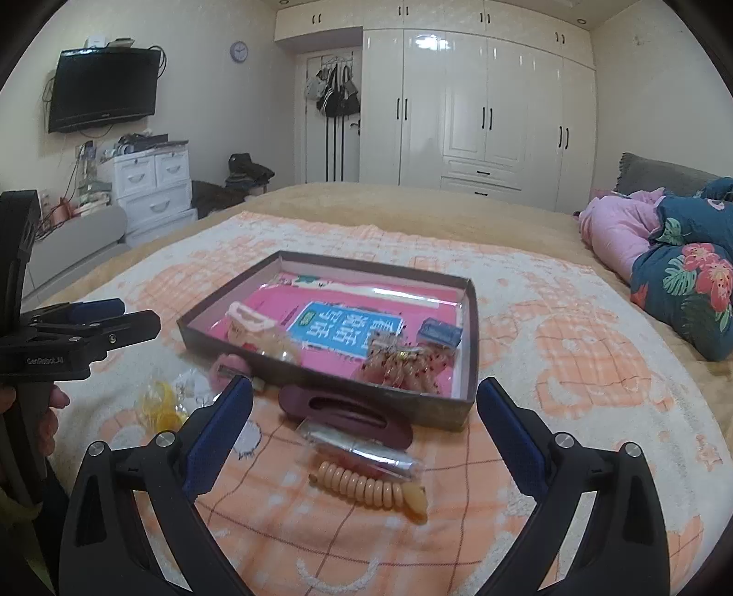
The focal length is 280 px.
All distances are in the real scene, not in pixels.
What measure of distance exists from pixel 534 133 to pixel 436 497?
2879 millimetres

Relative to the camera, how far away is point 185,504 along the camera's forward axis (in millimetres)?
40

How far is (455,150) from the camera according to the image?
227.2cm

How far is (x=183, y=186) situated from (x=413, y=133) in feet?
6.546

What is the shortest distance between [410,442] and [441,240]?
52.3 cm

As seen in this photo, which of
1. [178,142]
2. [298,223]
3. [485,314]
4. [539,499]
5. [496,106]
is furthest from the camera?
[496,106]

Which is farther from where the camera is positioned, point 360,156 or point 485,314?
point 360,156

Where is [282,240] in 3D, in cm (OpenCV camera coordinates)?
(-18.4, -12.7, 59.4)

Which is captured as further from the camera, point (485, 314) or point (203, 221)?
point (203, 221)

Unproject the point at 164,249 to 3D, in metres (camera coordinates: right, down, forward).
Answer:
(-0.465, -0.112, 0.525)

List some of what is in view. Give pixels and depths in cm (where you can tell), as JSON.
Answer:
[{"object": "peach coil tie", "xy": [368, 490]}, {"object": "maroon hair clip", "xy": [345, 412], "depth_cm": 20.2}]

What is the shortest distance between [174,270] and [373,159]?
2.453 meters

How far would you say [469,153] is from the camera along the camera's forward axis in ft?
7.384

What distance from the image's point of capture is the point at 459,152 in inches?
89.48

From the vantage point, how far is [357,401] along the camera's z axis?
0.206 metres

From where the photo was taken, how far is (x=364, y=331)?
0.317 m

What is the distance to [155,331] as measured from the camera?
140 mm

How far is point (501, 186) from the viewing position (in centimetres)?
229.8
